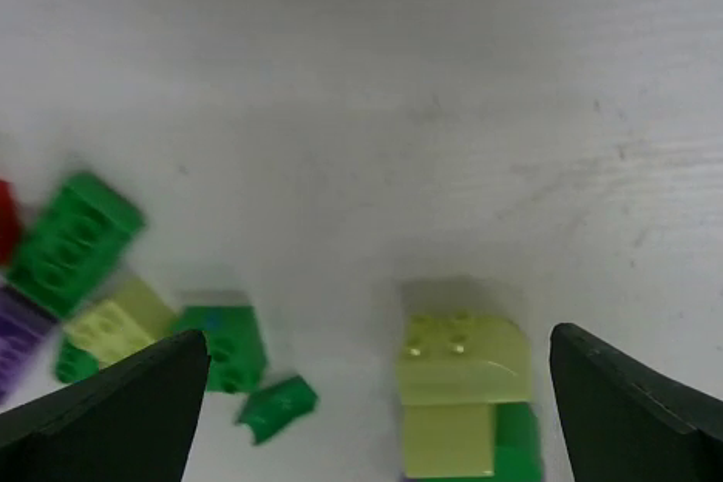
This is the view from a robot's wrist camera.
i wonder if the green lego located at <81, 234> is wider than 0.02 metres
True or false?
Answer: True.
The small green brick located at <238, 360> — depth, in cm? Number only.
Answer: 24.4
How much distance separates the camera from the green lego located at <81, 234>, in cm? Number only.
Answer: 23.3
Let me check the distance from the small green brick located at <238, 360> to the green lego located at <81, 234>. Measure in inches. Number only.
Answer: 3.0
